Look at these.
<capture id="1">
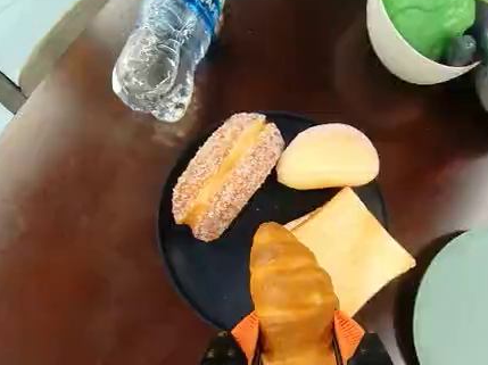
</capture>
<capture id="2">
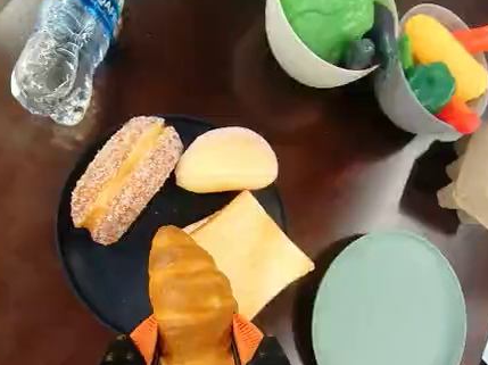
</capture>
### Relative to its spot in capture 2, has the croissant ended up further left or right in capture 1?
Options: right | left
right

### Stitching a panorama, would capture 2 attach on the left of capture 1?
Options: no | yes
no

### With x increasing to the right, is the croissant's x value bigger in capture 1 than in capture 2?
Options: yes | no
yes

